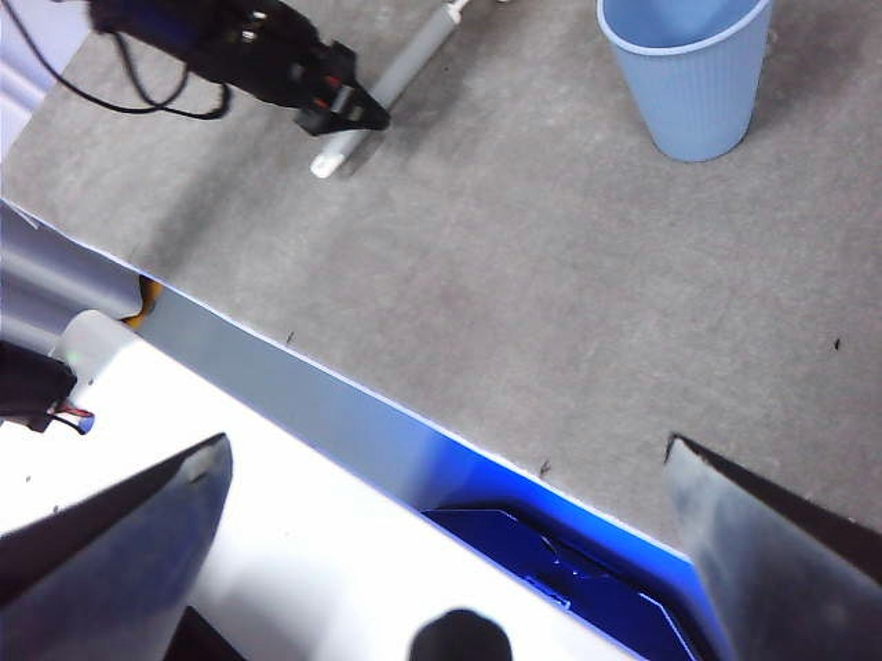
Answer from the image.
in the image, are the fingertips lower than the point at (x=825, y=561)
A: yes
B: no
B

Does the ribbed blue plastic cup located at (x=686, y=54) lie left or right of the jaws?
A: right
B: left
A

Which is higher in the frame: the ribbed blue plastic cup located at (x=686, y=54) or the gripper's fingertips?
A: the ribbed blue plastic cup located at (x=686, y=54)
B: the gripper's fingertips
A

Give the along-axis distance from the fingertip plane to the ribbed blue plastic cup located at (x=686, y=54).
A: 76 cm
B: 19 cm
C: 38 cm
B

